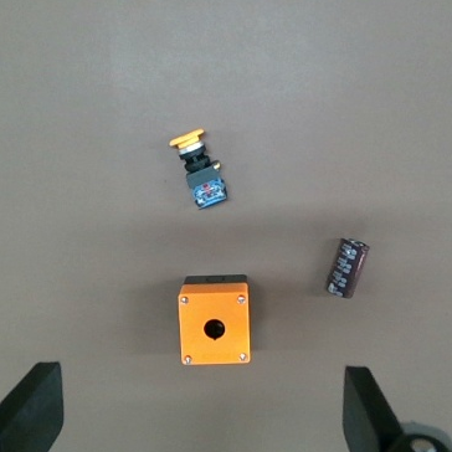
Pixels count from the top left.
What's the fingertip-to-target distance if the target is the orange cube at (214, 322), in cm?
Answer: 35.1cm
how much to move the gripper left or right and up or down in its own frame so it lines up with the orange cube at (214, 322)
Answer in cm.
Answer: 1.2cm left; 10.6cm down
